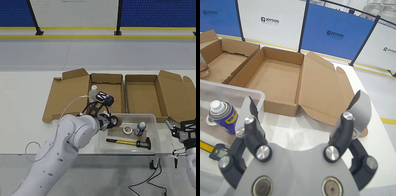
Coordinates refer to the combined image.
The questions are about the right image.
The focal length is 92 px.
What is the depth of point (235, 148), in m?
0.069
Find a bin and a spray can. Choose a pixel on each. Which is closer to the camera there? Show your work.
Bin: pixel (225, 88), depth ≈ 22.3 cm
Spray can: pixel (225, 116), depth ≈ 17.3 cm
Compare the depths: 17.3 < 22.3
Answer: spray can
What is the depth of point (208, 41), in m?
0.446
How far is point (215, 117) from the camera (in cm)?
16.5
